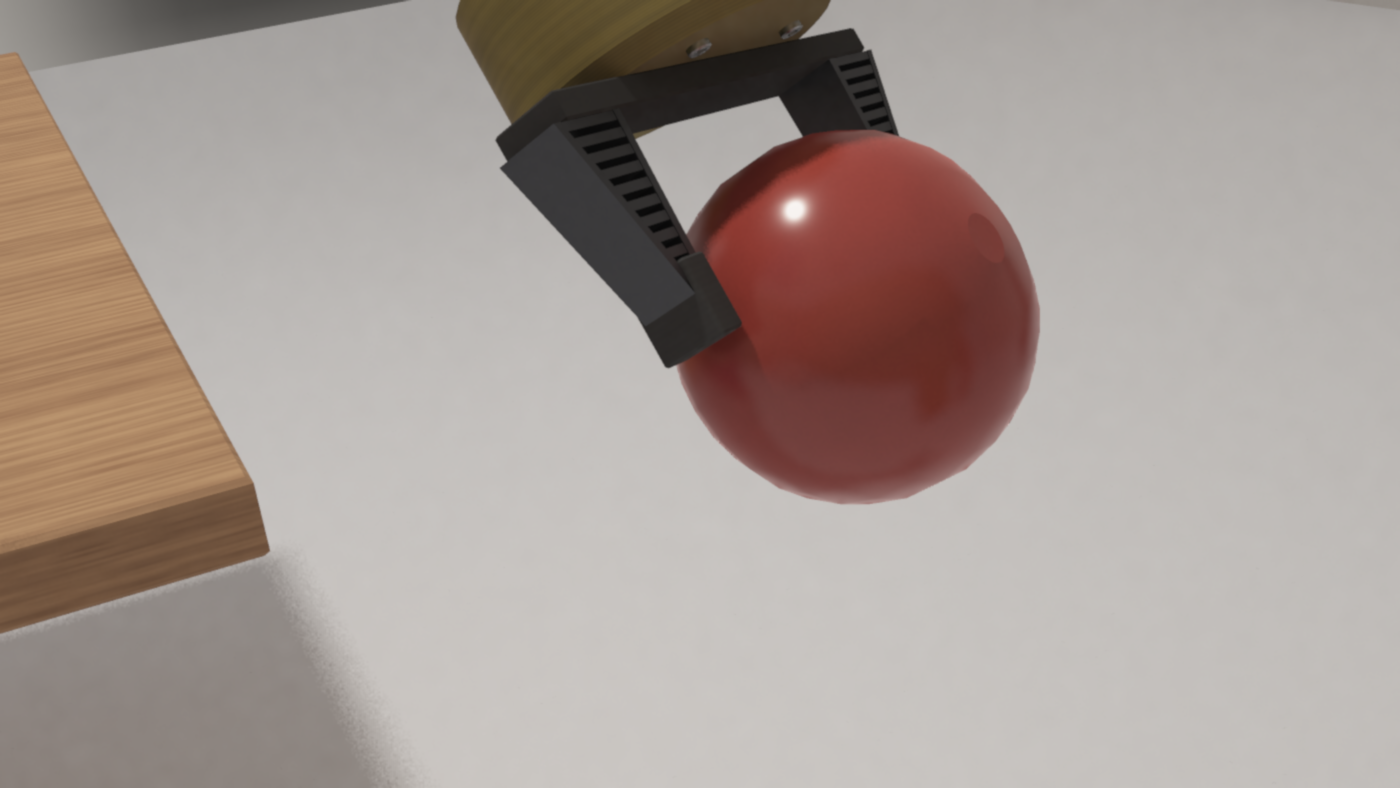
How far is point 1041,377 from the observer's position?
6.721ft

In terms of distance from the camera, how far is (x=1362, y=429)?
181.9cm

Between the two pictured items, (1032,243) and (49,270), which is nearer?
(49,270)

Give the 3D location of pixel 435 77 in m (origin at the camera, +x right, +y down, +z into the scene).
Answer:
(-0.649, -0.777, 4.190)

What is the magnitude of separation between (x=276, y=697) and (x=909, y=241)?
4.500ft

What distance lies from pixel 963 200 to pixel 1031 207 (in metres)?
2.40

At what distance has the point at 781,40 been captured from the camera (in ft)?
1.19

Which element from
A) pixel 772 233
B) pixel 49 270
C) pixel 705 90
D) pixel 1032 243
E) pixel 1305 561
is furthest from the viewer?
pixel 1032 243

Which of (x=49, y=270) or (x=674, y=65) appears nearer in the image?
(x=674, y=65)

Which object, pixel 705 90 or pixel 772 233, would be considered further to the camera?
pixel 705 90

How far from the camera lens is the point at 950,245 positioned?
0.31 meters

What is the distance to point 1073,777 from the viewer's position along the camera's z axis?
4.345 ft

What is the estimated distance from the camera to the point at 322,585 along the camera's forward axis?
1.77 meters

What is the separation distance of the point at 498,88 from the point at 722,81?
45mm

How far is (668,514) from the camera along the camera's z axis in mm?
1828

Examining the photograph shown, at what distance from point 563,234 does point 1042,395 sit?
5.713 feet

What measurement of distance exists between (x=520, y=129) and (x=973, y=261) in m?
0.09

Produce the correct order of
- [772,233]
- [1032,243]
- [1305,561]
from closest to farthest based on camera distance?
1. [772,233]
2. [1305,561]
3. [1032,243]

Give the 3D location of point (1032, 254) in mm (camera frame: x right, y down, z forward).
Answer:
(479, -201, 2462)

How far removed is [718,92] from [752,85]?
0.01m

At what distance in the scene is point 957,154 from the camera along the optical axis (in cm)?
299.6

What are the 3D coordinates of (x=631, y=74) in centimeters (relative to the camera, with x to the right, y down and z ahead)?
(-1.3, -6.0, 32.0)

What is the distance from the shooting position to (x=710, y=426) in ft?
1.10
